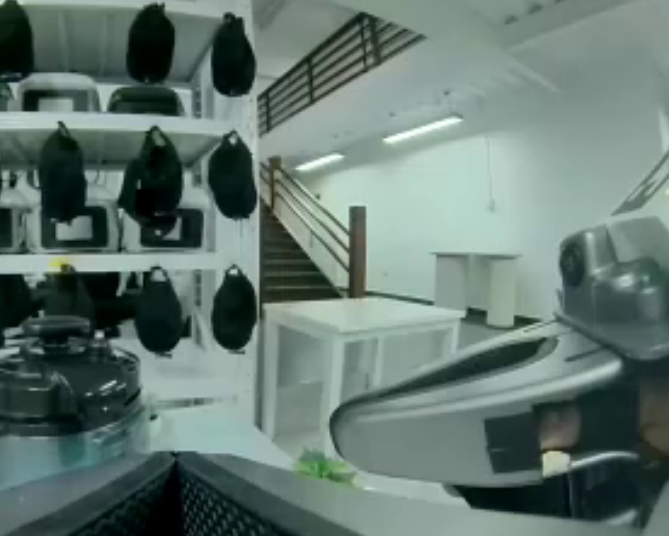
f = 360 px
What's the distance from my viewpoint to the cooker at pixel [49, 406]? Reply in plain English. The camera is separated from the cooker at pixel [49, 406] by 30.1 centimeters.
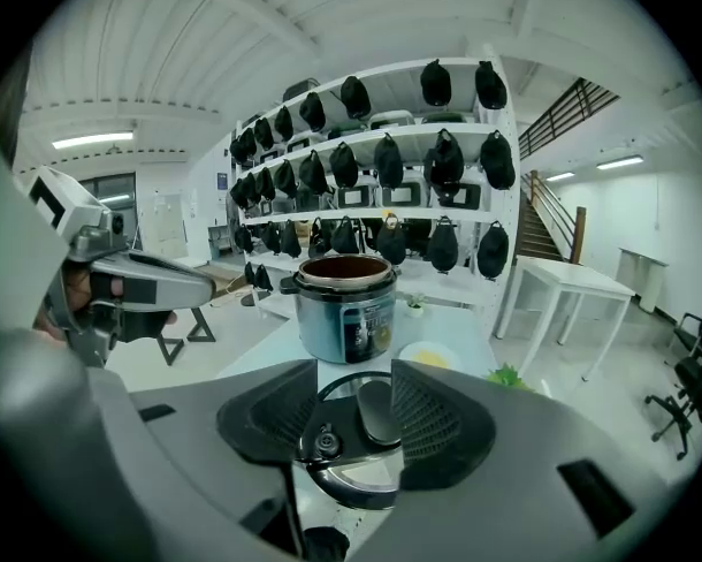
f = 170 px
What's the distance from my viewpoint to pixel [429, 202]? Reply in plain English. The camera is separated from pixel [429, 202] by 94.5 centimeters.
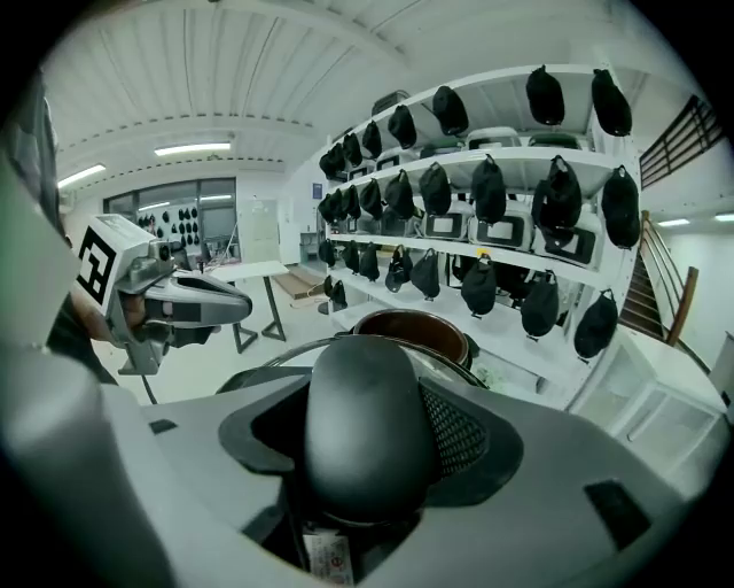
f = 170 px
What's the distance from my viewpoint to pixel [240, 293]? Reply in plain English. The camera is separated from pixel [240, 293] by 16.8 centimeters.
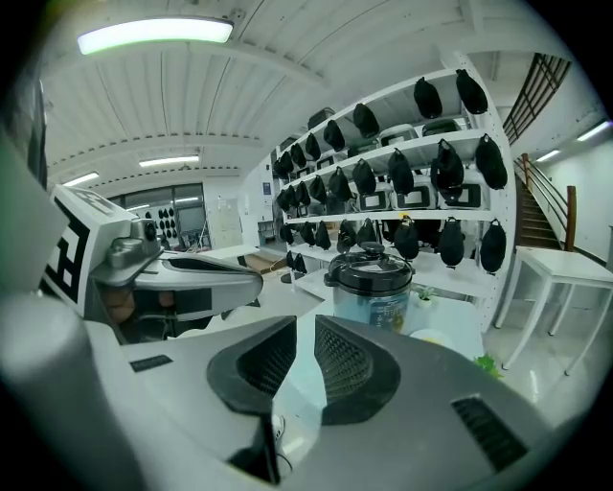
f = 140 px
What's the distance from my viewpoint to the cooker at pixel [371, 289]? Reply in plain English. The camera is separated from the cooker at pixel [371, 289] by 33.4 centimeters.
